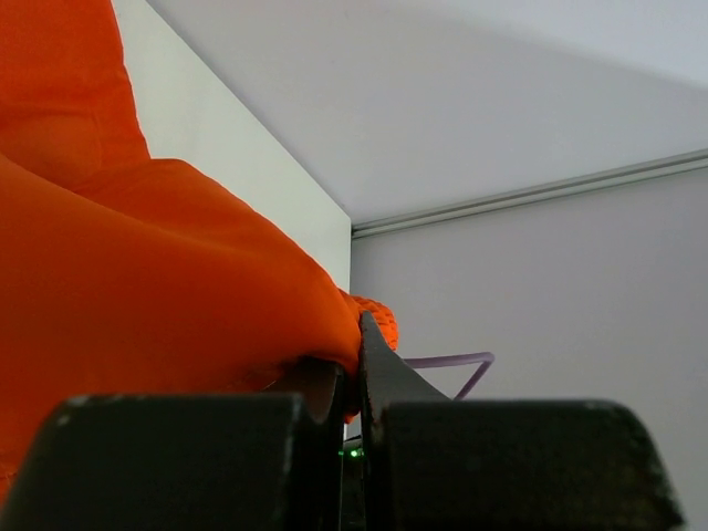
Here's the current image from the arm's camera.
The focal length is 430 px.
What distance separates point column 433, row 299 from the camera? (Unit: millimetres)
The camera sees point column 433, row 299 at a depth of 964 millimetres.

What distance separates point column 550, row 236 from the camera? (Unit: millimetres)
The camera sees point column 550, row 236 at a depth of 903 millimetres.

What distance separates point column 329, row 353 from the camera? (Unit: millimetres)
The camera sees point column 329, row 353 at a depth of 104 millimetres.

What distance separates point column 212, row 107 from the camera? (Unit: millimetres)
The camera sees point column 212, row 107 at a depth of 646 millimetres.

